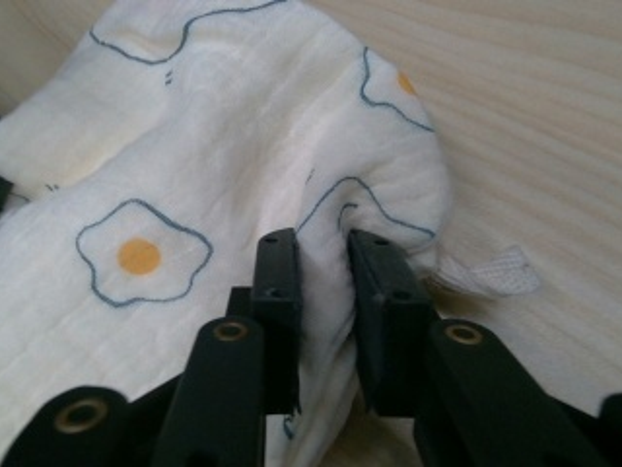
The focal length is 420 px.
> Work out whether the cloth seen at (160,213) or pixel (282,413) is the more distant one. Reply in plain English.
The cloth seen at (160,213) lies farther out.
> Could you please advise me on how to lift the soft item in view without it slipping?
Keep a firm pinch on a gathered fold and lift slowly so that the fabric doesn't slide out.
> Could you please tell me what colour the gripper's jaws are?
The gripper's jaws are black.
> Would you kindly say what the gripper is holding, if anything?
The gripper is pinching a fold of white cloth printed with fried-egg shapes.
